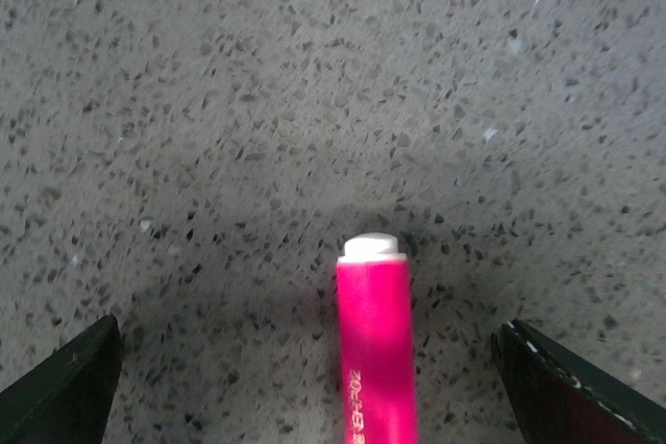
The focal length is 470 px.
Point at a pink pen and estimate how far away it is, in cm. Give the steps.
Pixel: (378, 360)
Edges: (340, 356), (412, 352)
Size in the image = sqrt((412 - 340)^2 + (356 - 352)^2) = 72 px
Real size ≈ 1.4 cm
Depth = focal length * real size / size in the image = 470 * 1.4 / 72 = 9.1 cm
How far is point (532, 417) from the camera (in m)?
0.087
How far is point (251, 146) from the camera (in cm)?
10.7
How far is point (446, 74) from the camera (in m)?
0.109
